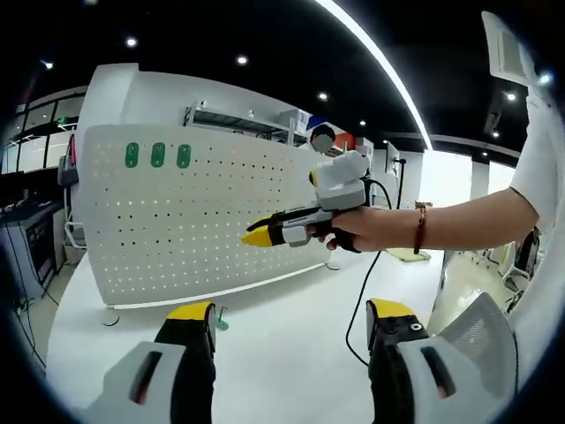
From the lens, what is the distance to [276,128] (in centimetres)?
263.3

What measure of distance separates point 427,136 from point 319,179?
4743 millimetres

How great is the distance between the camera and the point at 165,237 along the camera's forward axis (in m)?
0.306

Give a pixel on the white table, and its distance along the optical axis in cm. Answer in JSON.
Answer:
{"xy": [282, 354], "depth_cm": 26.0}

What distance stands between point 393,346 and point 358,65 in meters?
3.243

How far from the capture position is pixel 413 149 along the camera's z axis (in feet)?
15.112

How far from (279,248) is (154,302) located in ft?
1.163

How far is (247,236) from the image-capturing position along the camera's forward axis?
0.864ft

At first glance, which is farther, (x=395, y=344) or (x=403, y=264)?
(x=403, y=264)

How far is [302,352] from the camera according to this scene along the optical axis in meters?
0.270

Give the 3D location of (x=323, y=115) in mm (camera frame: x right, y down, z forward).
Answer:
(833, -2309, 3789)

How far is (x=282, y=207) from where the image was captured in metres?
0.477

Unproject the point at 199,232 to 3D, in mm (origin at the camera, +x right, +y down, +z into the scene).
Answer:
(-180, 34, 351)

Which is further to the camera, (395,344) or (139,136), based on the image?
(139,136)

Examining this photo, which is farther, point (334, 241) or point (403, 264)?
point (403, 264)

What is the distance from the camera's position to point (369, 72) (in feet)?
6.972

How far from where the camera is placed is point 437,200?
411.6 cm

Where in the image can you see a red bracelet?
(419, 229)

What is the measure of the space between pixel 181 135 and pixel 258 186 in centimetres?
20.5
